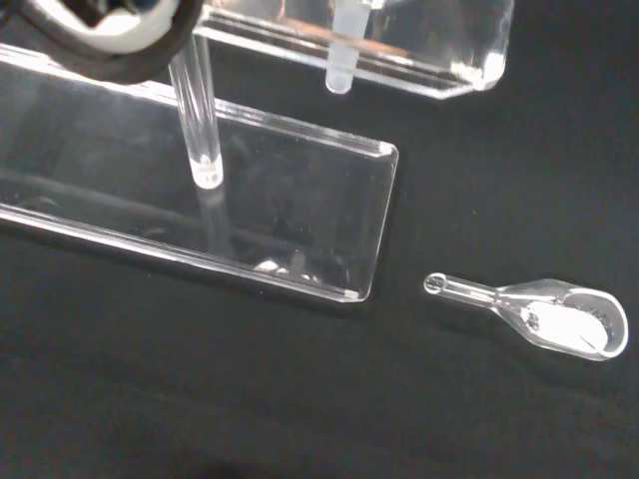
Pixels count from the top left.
1. Which has more distance from the camera: the point at (435, 39) or the point at (353, 142)?
The point at (353, 142), I'd say.
2. What depth does the camera see the point at (521, 316) at, in cm?
The camera is 32.5 centimeters from the point at (521, 316).
3. What's the camera depth reading for the point at (394, 442), in cm?
The camera is 30.0 centimeters from the point at (394, 442).
